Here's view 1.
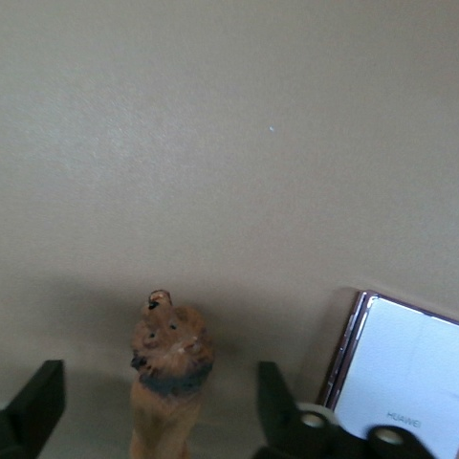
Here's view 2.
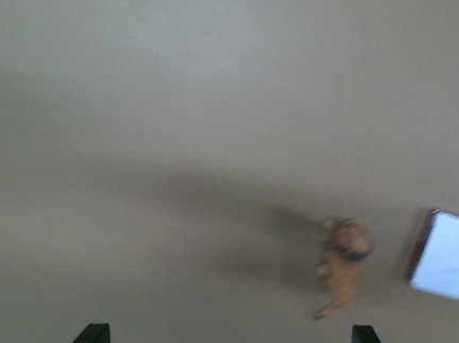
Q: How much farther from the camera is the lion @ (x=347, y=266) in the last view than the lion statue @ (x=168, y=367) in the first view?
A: 25.1 centimeters.
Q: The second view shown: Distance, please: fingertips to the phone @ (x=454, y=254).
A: 35.3 centimeters.
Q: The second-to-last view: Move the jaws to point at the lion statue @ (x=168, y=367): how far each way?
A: Right 0.4 centimeters / up 1.2 centimeters.
